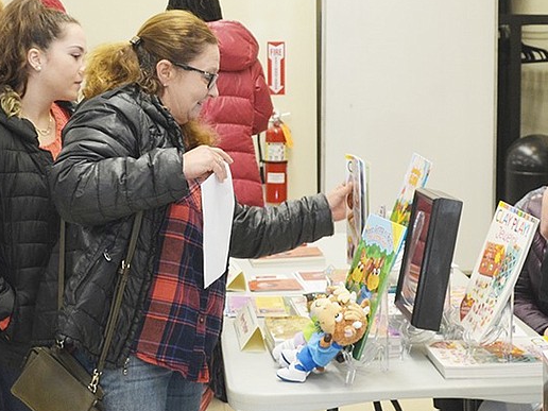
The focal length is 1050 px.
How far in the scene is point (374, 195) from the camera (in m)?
5.85

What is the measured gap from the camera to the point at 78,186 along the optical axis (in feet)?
6.68

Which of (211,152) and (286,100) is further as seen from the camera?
(286,100)

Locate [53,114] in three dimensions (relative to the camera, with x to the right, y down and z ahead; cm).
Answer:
(-58, -24, 275)

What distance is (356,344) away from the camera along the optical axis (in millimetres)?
2325

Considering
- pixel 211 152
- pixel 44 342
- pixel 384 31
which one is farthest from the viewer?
pixel 384 31

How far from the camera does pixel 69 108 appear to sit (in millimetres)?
2815

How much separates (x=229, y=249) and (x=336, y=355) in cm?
35

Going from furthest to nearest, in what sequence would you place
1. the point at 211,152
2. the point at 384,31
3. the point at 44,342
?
the point at 384,31
the point at 44,342
the point at 211,152

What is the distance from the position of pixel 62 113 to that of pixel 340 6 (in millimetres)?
3065

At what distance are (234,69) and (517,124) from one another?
2436 mm

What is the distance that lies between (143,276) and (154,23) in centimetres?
53

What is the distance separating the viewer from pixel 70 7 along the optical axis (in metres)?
5.64

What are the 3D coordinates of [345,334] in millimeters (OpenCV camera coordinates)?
(149, 269, 2231)

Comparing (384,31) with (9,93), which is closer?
(9,93)

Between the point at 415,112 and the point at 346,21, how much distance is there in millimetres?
614

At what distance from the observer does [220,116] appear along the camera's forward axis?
156 inches

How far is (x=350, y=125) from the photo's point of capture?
571 centimetres

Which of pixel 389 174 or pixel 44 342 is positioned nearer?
pixel 44 342

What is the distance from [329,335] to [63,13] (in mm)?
1007

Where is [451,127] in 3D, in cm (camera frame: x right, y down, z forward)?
(95, -42, 575)

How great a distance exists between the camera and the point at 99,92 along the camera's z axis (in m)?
2.23

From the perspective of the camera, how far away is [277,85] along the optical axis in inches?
225
